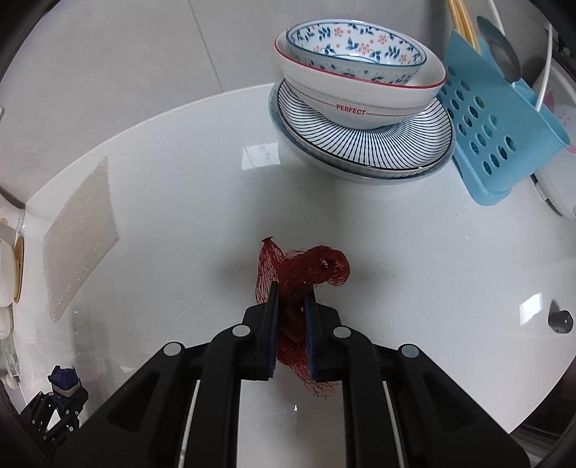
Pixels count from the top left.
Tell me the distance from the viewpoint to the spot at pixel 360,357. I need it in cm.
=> 6.0 cm.
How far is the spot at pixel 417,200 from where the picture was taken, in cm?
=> 18.8 cm.
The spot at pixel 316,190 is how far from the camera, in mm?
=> 197 mm.
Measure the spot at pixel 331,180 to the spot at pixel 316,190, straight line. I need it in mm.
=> 18 mm.
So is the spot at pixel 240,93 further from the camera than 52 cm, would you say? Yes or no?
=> No.
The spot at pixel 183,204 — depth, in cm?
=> 20.4 cm.
